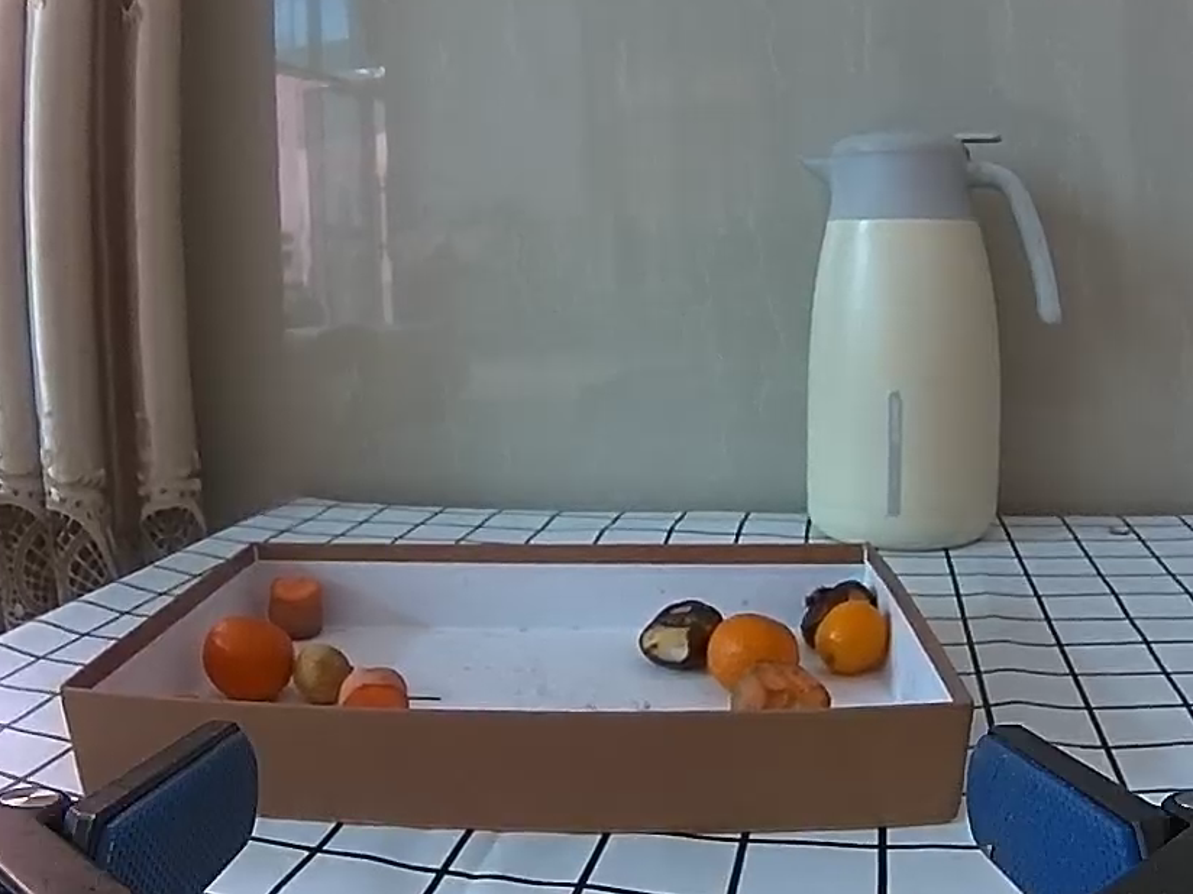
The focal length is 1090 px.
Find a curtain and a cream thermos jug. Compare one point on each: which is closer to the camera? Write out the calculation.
Curtain: pixel (83, 54), depth ~ 76.4 cm
Cream thermos jug: pixel (904, 343), depth ~ 67.2 cm
Depths: 67.2 < 76.4
Answer: cream thermos jug
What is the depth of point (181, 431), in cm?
86.9
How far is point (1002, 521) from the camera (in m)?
0.754
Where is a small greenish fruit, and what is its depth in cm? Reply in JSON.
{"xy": [322, 671], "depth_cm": 45.6}
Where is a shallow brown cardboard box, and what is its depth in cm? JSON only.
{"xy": [517, 763], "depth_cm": 35.6}
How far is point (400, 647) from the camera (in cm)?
53.9
